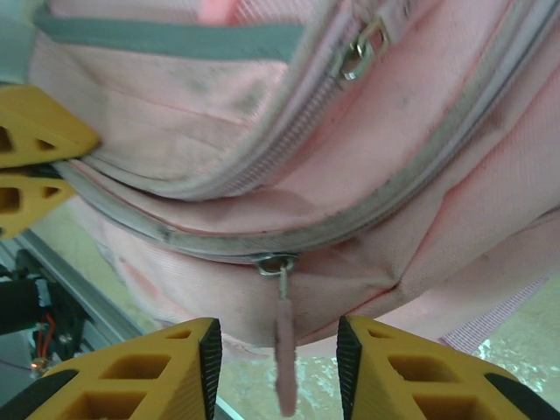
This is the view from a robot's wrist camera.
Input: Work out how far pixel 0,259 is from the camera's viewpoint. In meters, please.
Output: Roughly 0.564 meters
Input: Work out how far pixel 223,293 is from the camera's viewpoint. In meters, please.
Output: Roughly 0.108 meters
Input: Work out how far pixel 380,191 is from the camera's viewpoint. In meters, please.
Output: Roughly 0.090 meters
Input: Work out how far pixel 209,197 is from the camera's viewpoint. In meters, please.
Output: Roughly 0.108 meters
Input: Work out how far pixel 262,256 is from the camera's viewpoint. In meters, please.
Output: Roughly 0.099 meters
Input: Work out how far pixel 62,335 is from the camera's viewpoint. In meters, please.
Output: Roughly 0.411 meters
